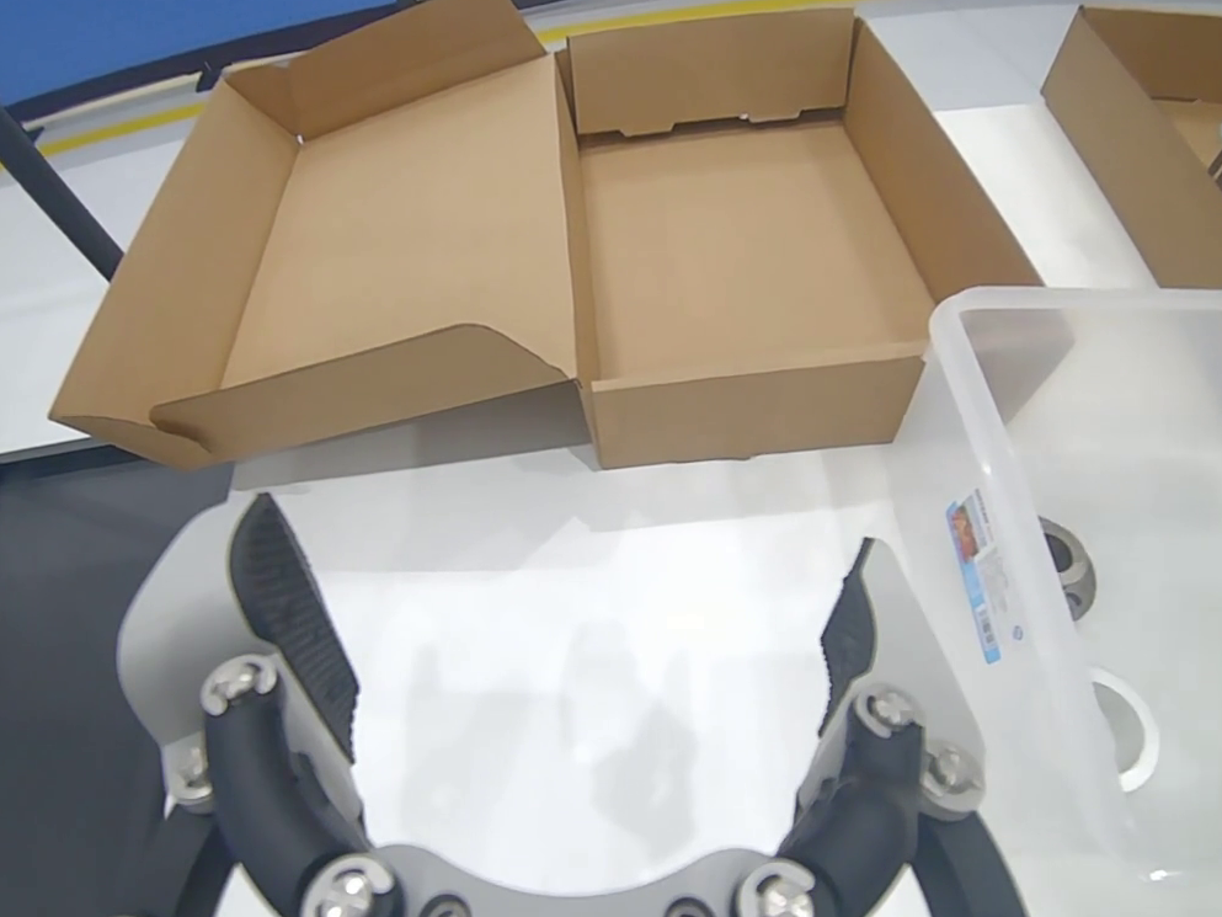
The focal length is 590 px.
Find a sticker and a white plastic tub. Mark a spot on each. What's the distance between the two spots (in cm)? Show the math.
Sticker: pixel (983, 569), depth ~ 19.3 cm
White plastic tub: pixel (1164, 425), depth ~ 26.0 cm
Offset in the image plane ~ 16.1 cm
Depth offset = 26.0 - 19.3 = 6.7 cm
Total distance = sqrt(offset in the image plane**2 + depth offset**2) = sqrt(16.1**2 + 6.7**2) = 17.4 cm
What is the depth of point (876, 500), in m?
0.274
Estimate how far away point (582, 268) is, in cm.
32.5
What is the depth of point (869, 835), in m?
0.069
